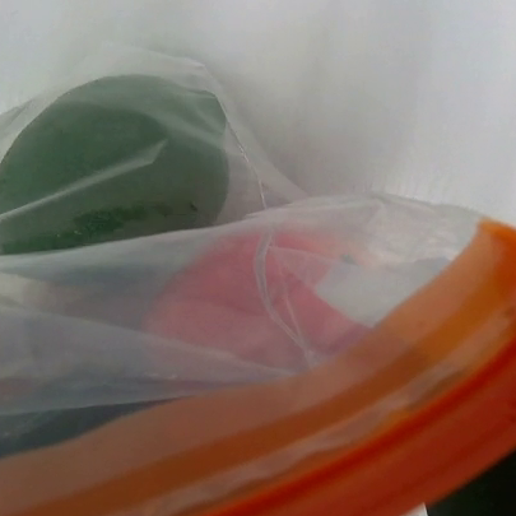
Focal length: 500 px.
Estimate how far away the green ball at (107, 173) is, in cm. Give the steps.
Real size ≈ 6.5 cm
Endpoints: (92, 82), (118, 240)
Size in pixels = √((118 - 92)² + (240 - 82)²) = 160 px
Depth = focal length · real size / size in pixels = 500 · 6.5 / 160 = 20.3 cm
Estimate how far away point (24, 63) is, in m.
0.200
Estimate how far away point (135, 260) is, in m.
0.216
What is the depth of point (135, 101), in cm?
20.4
